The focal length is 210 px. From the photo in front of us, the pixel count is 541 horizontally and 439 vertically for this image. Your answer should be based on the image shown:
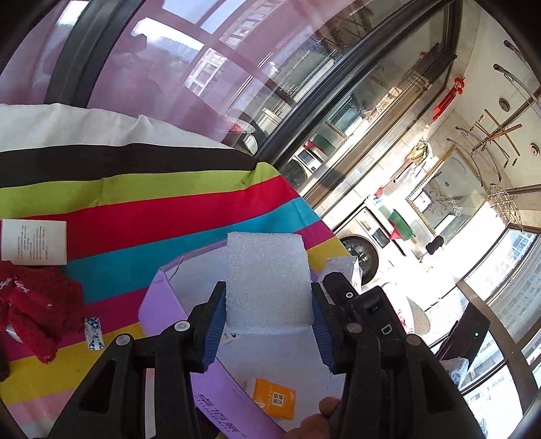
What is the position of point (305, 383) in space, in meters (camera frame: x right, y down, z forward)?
(0.066, 0.258, 0.286)

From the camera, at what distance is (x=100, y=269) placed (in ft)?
0.68

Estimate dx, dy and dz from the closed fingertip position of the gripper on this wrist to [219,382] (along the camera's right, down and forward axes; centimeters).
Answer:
(-3.9, 8.9, 0.6)

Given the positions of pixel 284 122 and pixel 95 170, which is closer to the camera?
pixel 95 170

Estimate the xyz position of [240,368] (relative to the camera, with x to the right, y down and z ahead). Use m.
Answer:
(-0.037, 0.191, 0.248)

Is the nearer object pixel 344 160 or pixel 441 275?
pixel 344 160

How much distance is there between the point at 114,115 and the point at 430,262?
2.50m

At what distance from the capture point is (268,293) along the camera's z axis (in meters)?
0.10

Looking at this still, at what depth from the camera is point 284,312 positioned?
0.10 m

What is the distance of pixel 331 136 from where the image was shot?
2002 millimetres

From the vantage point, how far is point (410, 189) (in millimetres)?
1760

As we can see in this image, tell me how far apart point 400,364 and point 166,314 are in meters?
0.18

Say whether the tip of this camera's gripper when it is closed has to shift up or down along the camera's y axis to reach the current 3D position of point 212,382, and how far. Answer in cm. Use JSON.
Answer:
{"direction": "down", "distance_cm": 9.5}

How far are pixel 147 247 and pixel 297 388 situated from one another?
32.7cm

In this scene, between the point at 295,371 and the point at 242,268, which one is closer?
the point at 242,268

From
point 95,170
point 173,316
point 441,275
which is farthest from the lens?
point 441,275

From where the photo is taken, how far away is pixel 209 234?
0.37 m

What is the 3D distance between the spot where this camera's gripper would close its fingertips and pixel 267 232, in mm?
295

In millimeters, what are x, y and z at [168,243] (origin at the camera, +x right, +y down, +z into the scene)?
(-156, 16, 305)

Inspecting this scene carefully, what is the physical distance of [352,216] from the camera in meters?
1.70

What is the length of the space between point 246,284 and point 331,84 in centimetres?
60.3

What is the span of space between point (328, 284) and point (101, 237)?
28.7 cm

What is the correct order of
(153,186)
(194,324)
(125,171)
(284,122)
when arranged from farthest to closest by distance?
1. (284,122)
2. (153,186)
3. (125,171)
4. (194,324)

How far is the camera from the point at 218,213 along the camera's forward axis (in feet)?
1.26

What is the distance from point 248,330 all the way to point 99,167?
0.842 feet

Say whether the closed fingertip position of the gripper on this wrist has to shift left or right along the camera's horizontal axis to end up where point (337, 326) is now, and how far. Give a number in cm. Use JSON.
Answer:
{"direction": "right", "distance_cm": 2.9}

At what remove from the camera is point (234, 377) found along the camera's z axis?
0.23 metres
